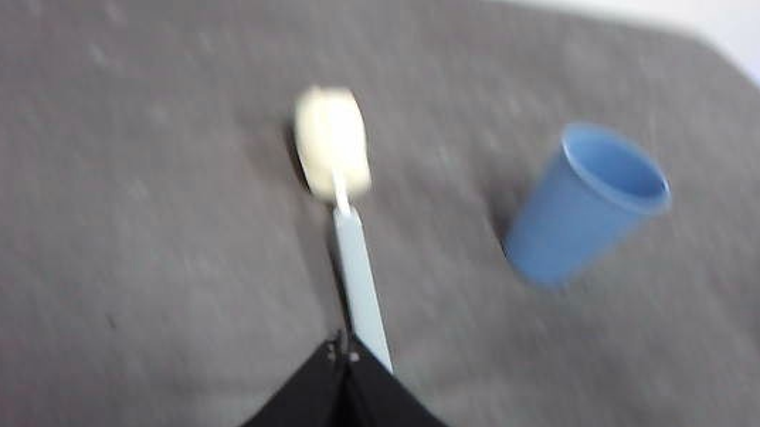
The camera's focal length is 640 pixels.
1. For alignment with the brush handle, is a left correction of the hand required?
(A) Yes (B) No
B
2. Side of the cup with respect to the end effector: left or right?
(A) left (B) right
B
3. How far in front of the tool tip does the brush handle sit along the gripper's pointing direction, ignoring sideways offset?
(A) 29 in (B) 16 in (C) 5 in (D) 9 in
D
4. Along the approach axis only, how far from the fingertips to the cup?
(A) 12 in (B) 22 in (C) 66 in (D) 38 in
A
